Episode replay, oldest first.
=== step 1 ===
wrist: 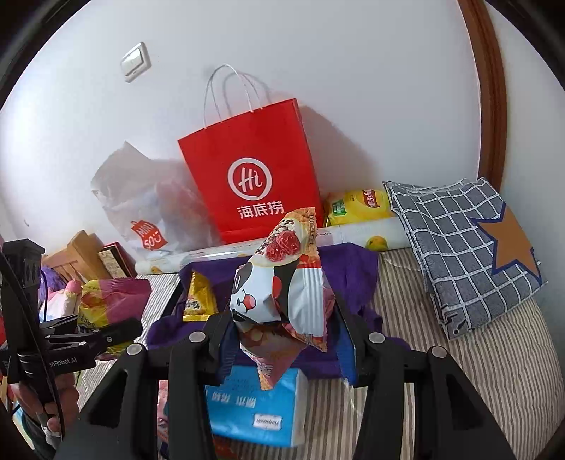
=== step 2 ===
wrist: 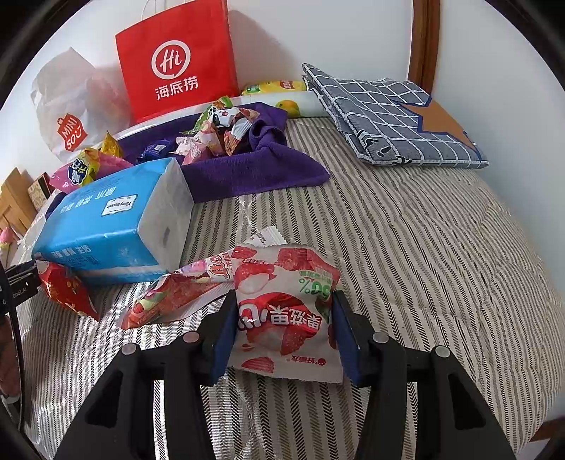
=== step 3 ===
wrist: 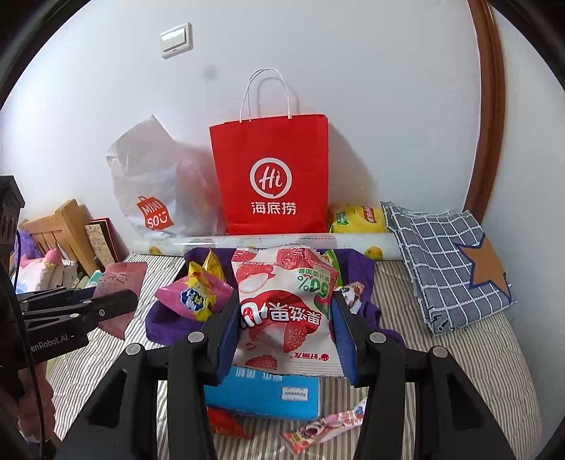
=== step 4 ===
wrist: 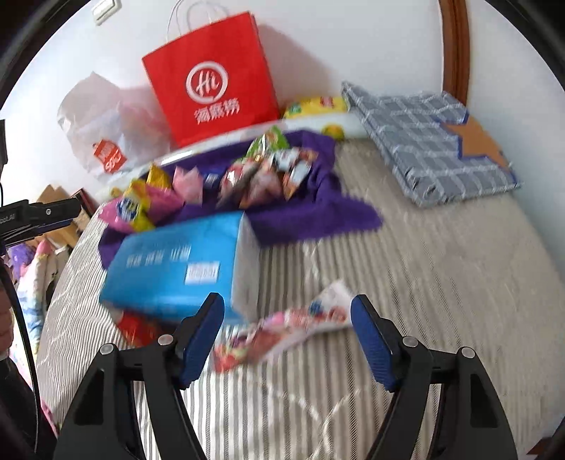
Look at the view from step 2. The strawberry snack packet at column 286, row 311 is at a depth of 3.7 in.
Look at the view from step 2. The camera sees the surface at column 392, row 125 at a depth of 9.9 in.
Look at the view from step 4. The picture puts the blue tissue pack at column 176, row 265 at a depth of 6.0 in.
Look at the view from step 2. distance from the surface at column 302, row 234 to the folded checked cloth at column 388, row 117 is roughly 10.2 in
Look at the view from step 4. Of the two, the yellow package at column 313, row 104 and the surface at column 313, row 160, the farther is the yellow package at column 313, row 104.
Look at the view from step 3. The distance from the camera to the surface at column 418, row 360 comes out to 2.5 in.
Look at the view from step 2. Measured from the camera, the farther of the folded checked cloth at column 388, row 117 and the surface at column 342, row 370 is the folded checked cloth at column 388, row 117.
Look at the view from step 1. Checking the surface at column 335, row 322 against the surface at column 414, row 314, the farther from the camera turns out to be the surface at column 414, row 314.
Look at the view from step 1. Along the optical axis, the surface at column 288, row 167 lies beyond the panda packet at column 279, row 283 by 10.5 in.
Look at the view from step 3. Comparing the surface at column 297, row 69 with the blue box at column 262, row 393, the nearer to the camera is the blue box at column 262, row 393.
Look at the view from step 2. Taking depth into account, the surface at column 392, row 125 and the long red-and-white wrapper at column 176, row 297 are 12.7 in apart.
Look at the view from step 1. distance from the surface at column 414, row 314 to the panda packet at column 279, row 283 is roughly 10.4 in
